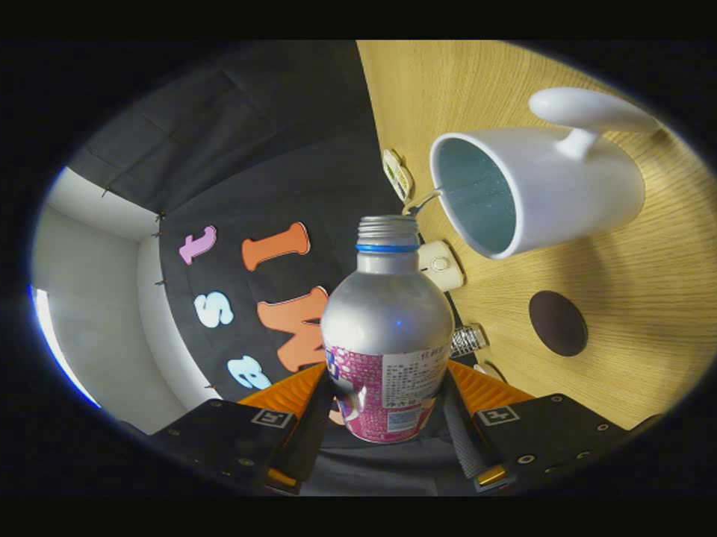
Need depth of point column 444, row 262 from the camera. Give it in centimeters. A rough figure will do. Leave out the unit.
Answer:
48
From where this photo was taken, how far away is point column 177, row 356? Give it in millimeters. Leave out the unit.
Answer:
964
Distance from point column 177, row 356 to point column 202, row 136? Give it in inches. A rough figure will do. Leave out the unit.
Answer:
47
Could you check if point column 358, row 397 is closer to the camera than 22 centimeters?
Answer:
yes
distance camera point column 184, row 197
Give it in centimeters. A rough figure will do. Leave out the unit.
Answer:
89
